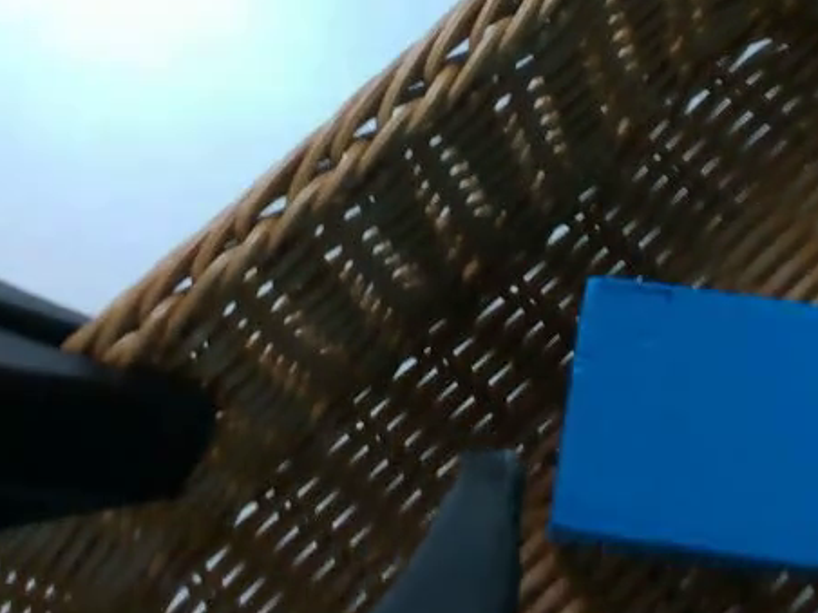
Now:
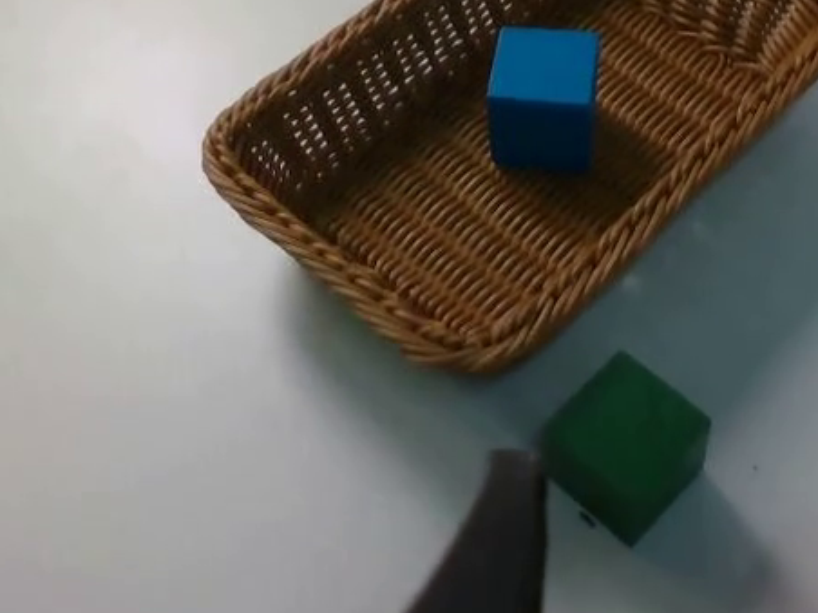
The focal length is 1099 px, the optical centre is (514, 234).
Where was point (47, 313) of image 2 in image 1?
out of view
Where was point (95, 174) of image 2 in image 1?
out of view
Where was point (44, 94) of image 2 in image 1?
out of view
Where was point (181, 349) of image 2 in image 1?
hidden
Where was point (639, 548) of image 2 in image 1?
out of view
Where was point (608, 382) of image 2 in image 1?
out of view
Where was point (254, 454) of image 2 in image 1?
out of view
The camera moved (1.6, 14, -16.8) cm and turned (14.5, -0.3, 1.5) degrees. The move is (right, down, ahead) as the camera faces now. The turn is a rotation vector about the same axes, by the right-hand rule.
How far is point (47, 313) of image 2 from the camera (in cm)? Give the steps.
Match in image 1: out of view, so can't triangulate
Depth ≈ 54.9 cm
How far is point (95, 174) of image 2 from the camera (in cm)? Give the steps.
Match in image 1: out of view, so can't triangulate
Depth ≈ 60.0 cm
